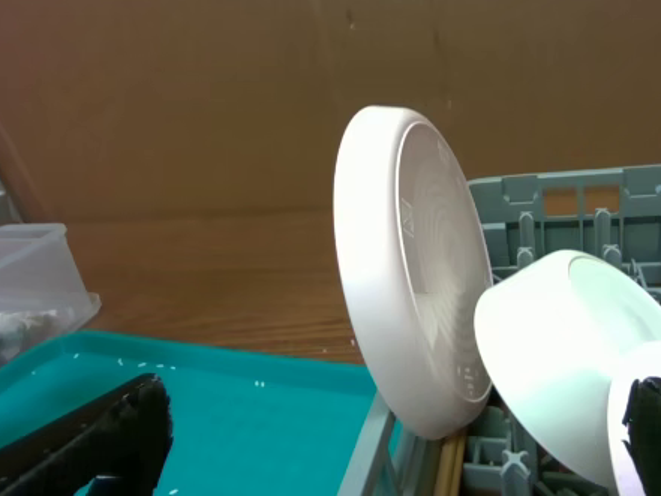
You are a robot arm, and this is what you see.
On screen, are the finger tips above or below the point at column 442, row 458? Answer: Above.
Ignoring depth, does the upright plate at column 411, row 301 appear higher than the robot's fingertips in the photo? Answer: Yes.
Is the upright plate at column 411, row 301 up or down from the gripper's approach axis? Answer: Down.
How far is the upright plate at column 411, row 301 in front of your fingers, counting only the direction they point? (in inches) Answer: 3.7 inches.
